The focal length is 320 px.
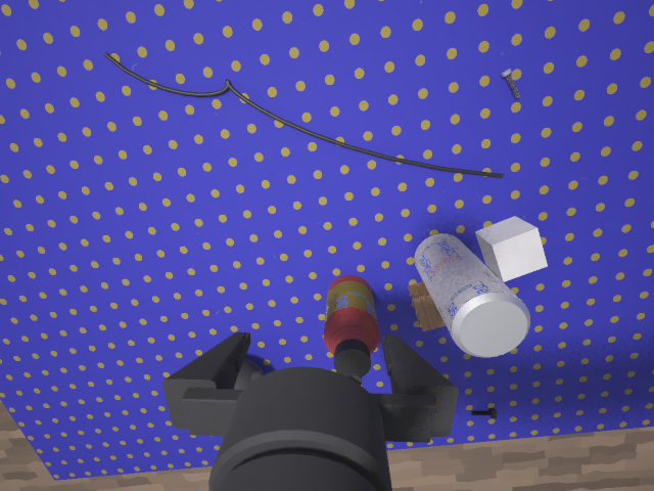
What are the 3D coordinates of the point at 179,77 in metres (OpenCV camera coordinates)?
(-0.136, -0.154, 0.298)

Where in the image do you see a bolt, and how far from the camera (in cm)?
(511,82), 28.3 cm

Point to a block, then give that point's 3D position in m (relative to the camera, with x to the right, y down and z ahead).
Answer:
(425, 307), at (0.102, 0.064, 0.335)

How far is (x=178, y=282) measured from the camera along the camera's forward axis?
37.3 centimetres

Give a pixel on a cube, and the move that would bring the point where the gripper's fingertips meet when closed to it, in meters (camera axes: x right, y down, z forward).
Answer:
[511,248], offset (0.175, -0.045, 0.131)

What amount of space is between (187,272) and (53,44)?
0.794ft

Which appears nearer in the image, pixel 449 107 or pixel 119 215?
pixel 449 107

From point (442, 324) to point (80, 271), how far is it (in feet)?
1.348

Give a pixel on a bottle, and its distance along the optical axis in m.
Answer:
(351,325), 0.278 m

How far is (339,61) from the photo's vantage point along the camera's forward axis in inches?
11.34

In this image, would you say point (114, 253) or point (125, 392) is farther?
point (125, 392)

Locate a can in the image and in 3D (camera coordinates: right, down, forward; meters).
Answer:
(471, 298), at (0.098, 0.036, 0.219)

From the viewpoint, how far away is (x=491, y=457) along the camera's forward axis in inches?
50.17

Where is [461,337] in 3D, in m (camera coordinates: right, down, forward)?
(0.093, 0.063, 0.225)

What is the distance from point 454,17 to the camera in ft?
0.896

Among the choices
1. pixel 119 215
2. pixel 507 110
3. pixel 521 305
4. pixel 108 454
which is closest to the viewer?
pixel 521 305

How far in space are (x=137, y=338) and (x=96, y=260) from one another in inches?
4.22

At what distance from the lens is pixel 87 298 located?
38.6cm

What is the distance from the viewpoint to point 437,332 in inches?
14.97

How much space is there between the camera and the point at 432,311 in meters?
0.336

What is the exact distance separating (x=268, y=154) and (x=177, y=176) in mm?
97

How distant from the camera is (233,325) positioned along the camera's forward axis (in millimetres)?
390
